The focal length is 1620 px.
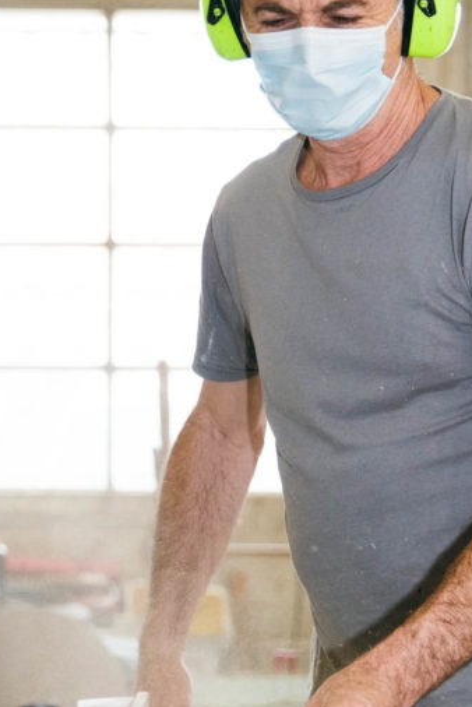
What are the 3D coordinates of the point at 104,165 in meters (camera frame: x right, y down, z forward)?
(-0.39, -0.56, 4.81)

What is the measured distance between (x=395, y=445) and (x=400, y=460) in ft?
0.05

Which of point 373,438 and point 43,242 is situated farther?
point 43,242

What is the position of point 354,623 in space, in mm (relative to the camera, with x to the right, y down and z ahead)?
(126, 286, 1726)

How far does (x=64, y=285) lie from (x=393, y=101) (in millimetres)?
3172

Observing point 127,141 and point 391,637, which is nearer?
point 391,637

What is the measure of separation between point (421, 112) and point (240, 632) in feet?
10.1

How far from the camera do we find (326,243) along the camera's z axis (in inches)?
66.9

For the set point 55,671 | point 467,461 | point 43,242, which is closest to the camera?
point 467,461

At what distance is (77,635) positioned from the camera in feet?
12.2

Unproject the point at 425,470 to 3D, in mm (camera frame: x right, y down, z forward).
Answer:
(192, 118, 1638)

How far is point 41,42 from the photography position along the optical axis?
4820mm

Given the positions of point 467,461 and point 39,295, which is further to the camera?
point 39,295

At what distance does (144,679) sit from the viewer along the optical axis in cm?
169

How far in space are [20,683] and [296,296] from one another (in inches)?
86.4

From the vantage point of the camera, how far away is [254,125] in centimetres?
483

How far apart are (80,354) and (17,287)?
0.27m

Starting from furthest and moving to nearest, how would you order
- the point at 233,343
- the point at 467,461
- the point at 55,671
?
the point at 55,671 → the point at 233,343 → the point at 467,461

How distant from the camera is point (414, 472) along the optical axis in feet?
5.39

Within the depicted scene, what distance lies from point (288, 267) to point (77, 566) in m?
2.89

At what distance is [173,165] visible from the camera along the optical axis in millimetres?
4826

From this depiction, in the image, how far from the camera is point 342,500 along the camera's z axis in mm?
1686

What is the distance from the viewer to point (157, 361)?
189 inches
